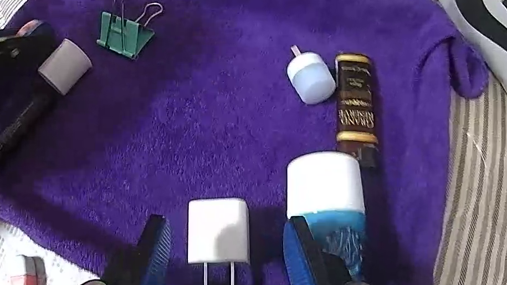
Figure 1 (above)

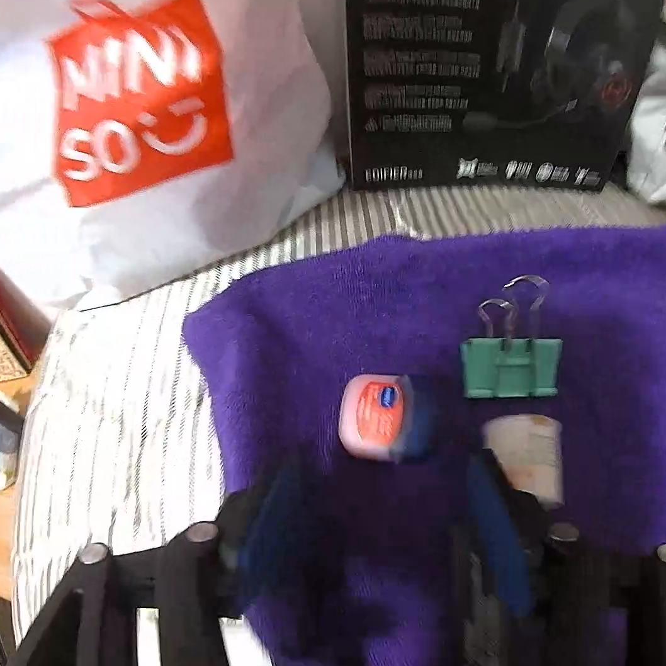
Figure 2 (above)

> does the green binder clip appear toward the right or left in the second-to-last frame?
left
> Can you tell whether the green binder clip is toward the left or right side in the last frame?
right
